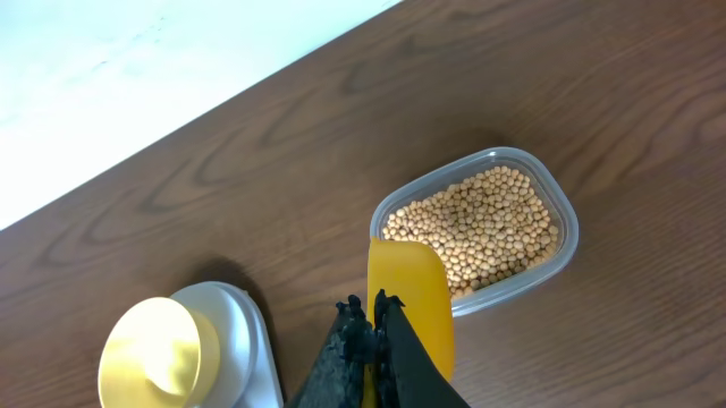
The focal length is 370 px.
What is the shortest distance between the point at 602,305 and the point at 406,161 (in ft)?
0.77

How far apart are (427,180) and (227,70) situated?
34.0 centimetres

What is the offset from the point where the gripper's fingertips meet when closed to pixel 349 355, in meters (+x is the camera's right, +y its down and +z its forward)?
(-0.002, -0.004, -0.020)

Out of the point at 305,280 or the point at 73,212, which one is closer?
the point at 305,280

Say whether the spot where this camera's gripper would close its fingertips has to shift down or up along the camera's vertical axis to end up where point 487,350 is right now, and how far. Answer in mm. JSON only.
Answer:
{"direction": "down", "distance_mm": 101}

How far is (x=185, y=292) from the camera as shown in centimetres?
40.6

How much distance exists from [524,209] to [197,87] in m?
0.45

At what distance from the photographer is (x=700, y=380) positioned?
0.28 metres

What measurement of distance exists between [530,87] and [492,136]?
7.2cm

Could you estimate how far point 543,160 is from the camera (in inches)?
14.82

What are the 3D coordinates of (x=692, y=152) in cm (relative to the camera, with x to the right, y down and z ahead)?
(30.8, -4.6, 33.7)

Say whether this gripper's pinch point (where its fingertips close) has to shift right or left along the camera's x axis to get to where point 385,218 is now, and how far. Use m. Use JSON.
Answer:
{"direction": "right", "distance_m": 0.024}

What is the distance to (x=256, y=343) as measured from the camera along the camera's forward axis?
374 millimetres

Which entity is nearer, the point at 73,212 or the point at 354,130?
the point at 354,130

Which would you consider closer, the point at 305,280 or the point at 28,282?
the point at 305,280

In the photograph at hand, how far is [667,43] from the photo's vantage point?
380mm

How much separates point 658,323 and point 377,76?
15.41 inches

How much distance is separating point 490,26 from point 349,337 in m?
0.48

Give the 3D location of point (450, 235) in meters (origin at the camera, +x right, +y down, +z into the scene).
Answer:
(0.081, 0.029, 0.327)

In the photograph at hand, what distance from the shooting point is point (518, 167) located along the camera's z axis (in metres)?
0.32

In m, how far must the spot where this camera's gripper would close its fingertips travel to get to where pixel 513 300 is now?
0.29

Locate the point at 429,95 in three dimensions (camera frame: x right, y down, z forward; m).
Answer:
(0.085, -0.129, 0.447)

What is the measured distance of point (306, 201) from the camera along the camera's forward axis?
1.464 feet

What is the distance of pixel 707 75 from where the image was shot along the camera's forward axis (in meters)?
0.36

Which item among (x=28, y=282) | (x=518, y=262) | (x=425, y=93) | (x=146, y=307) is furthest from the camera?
(x=28, y=282)

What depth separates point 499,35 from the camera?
0.45 m

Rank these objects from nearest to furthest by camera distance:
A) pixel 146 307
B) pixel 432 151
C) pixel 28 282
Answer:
1. pixel 146 307
2. pixel 432 151
3. pixel 28 282
